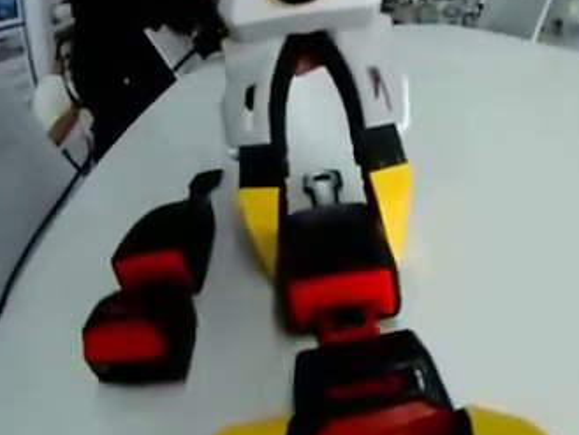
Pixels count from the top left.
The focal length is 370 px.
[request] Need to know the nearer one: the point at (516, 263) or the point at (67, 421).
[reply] The point at (67, 421).
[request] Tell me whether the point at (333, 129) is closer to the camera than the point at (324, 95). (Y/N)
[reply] Y.
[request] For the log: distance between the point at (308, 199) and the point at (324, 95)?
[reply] About 11.3 in.
